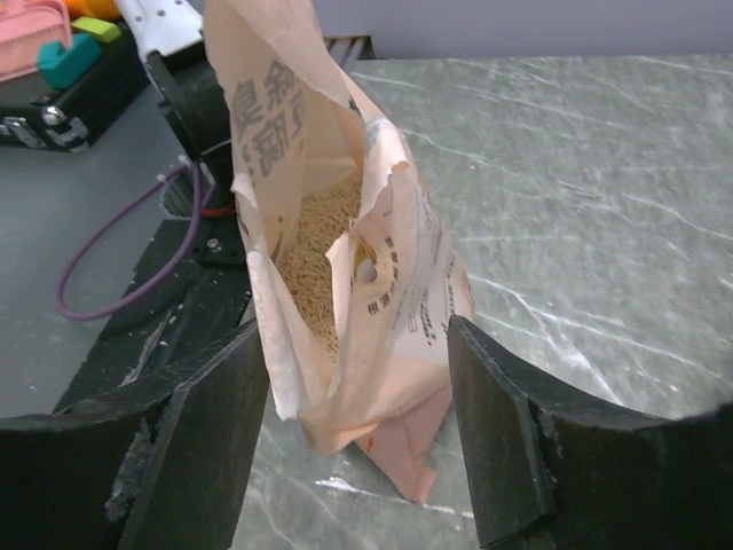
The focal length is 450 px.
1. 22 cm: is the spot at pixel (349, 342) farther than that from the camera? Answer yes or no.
no
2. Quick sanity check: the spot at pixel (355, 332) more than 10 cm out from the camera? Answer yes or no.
yes
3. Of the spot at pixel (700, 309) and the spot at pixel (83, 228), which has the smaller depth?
the spot at pixel (700, 309)
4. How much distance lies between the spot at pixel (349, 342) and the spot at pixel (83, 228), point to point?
approximately 42.8 cm
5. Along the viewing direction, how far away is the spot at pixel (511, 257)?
approximately 37.4 cm
